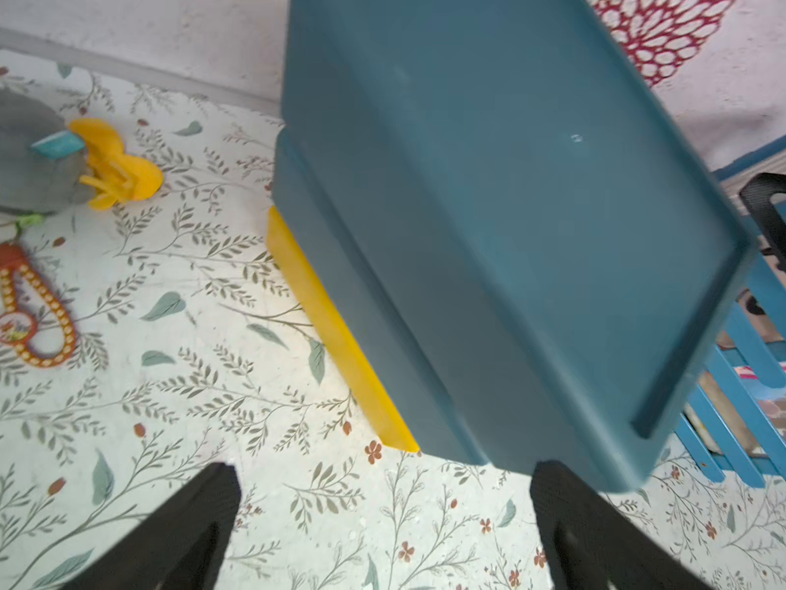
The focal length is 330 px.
Query: How far ahead of the fingertips, in the direction they point, is the yellow strip near (382, 414)?
A. 21.3cm B. 12.5cm
Result: B
Query: sideways offset the yellow strip near (382, 414) vs gripper
Result: 0.9cm to the left.
